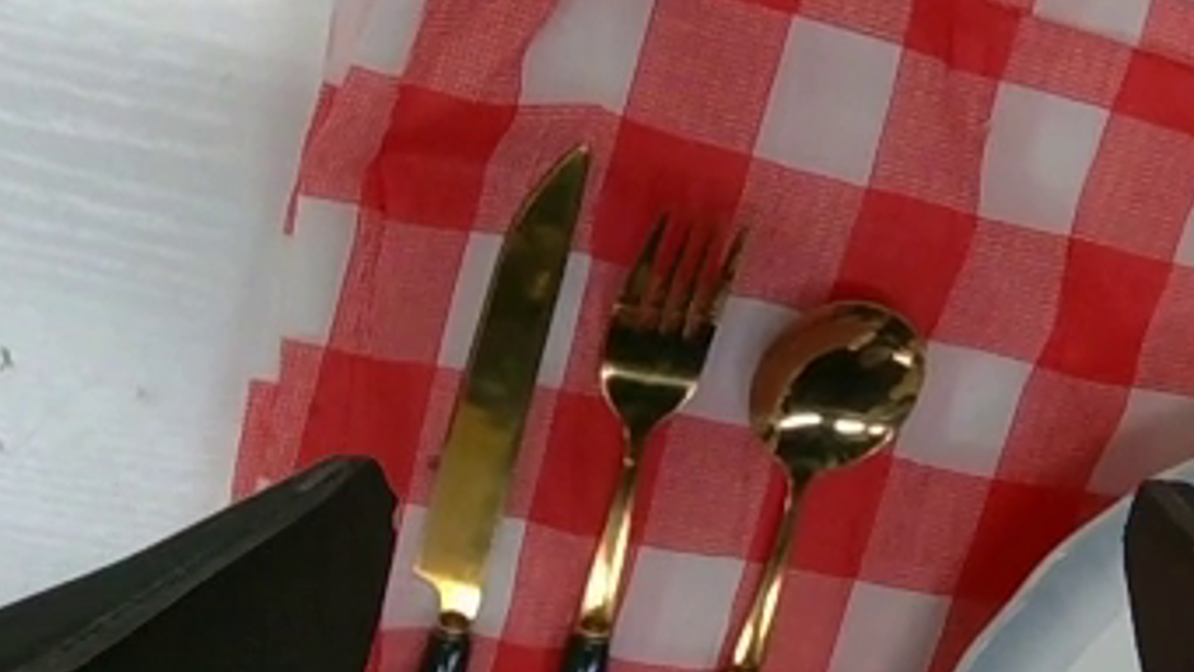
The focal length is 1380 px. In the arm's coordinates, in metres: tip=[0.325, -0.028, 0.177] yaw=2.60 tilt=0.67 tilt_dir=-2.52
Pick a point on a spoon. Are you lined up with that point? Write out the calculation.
Spoon: at (842, 372)
Where the gripper would land if it went straight down: (561, 228)
Gap right in the image ≈ 0.058 m
Gap up in the image ≈ -0.032 m
Image right, in the arm's axes = (cos(yaw), sin(yaw)) = (cos(2.60), sin(2.60)) = (-0.857, 0.516)
Image up, in the arm's axes = (-sin(yaw), cos(yaw)) = (-0.516, -0.857)
Move = gap right · image right + gap up · image up = 0.058 · (-0.857, 0.516) + (-0.032) · (-0.516, -0.857) = (-0.033, 0.057) m
New position = tip + move = (0.325, -0.028) + (-0.033, 0.057) = (0.292, 0.029) m
Distance to move = √((-0.033)² + 0.057²) = 0.066 m
Lined up (within 0.02 m)? 0.066 ≥ 0.02, so no
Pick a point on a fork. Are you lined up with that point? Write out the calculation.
Fork: at (677, 292)
Where the gripper would land if it went straight down: (561, 228)
Gap right in the image ≈ 0.024 m
Gap up in the image ≈ -0.015 m
Image right, in the arm's axes = (cos(yaw), sin(yaw)) = (cos(2.60), sin(2.60)) = (-0.857, 0.516)
Image up, in the arm's axes = (-sin(yaw), cos(yaw)) = (-0.516, -0.857)
Move = gap right · image right + gap up · image up = 0.024 · (-0.857, 0.516) + (-0.015) · (-0.516, -0.857) = (-0.013, 0.025) m
New position = tip + move = (0.325, -0.028) + (-0.013, 0.025) = (0.312, -0.003) m
Distance to move = √((-0.013)² + 0.025²) = 0.028 m
Lined up (within 0.02 m)? 0.028 ≥ 0.02, so no
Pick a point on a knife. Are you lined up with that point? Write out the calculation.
Knife: at (474, 467)
Where the gripper would land if it went straight down: (561, 228)
Gap right in the image ≈ -0.022 m
Gap up in the image ≈ -0.053 m
Image right, in the arm's axes = (cos(yaw), sin(yaw)) = (cos(2.60), sin(2.60)) = (-0.857, 0.516)
Image up, in the arm's axes = (-sin(yaw), cos(yaw)) = (-0.516, -0.857)
Move = gap right · image right + gap up · image up = -0.022 · (-0.857, 0.516) + (-0.053) · (-0.516, -0.857) = (0.046, 0.034) m
New position = tip + move = (0.325, -0.028) + (0.046, 0.034) = (0.371, 0.006) m
Distance to move = √(0.046² + 0.034²) = 0.057 m
Lined up (within 0.02 m)? 0.057 ≥ 0.02, so no
